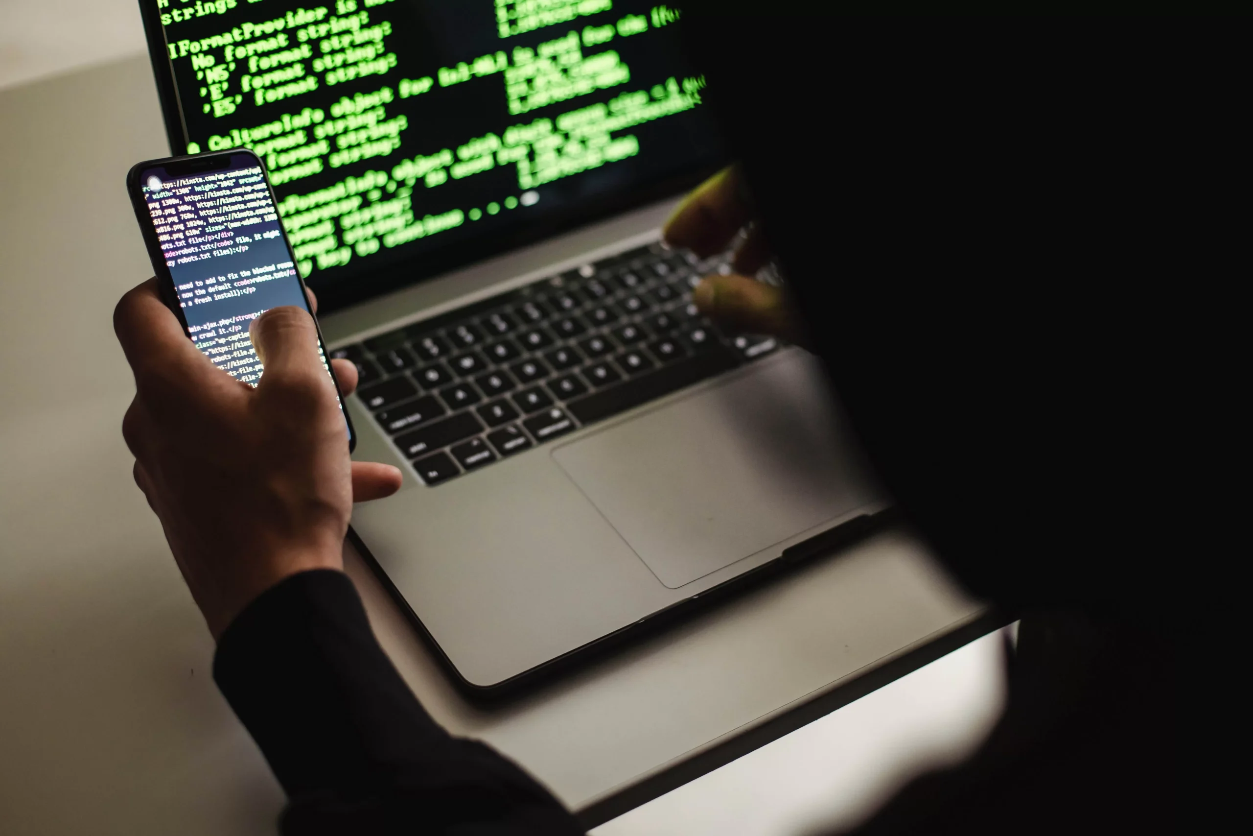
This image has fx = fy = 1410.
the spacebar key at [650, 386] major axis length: 0.08 meters
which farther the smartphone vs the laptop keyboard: the laptop keyboard
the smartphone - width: 0.06 meters
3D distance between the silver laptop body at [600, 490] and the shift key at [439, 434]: 0.08 meters
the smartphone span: 0.14 meters
